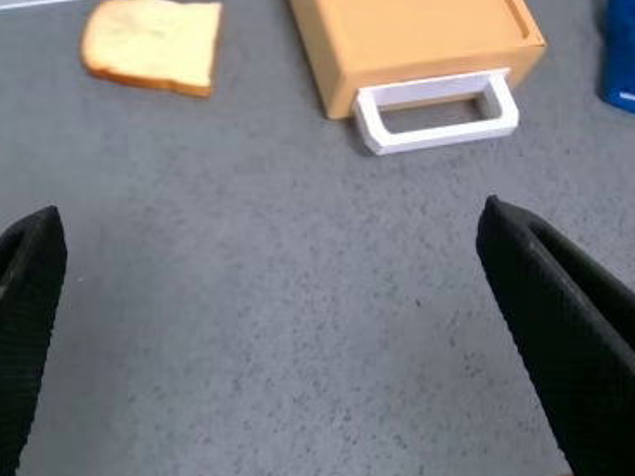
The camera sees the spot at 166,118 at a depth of 0.533 m.
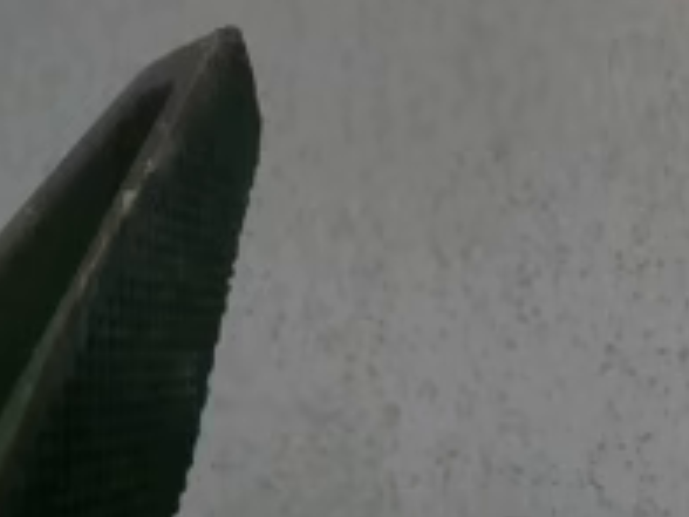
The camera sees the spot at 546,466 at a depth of 0.438 m.
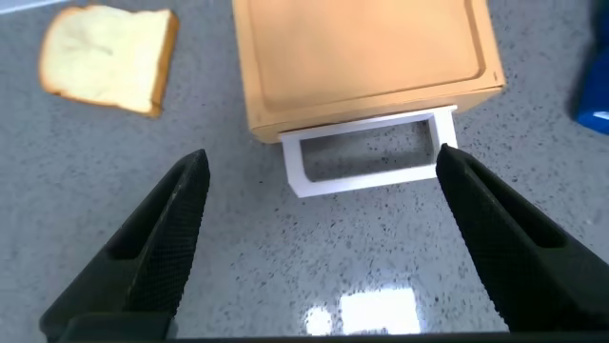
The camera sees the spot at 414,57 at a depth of 0.236 m.
